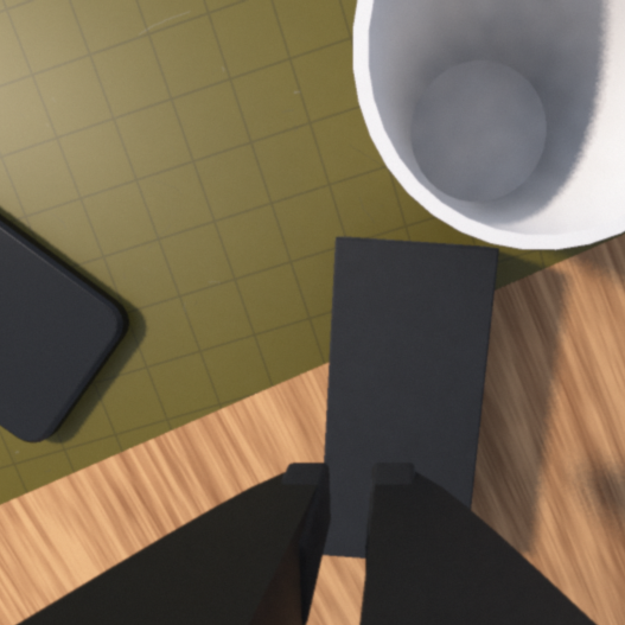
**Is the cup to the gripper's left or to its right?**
right

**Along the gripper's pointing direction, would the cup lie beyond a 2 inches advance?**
Yes.

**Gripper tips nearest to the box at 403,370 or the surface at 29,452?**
box

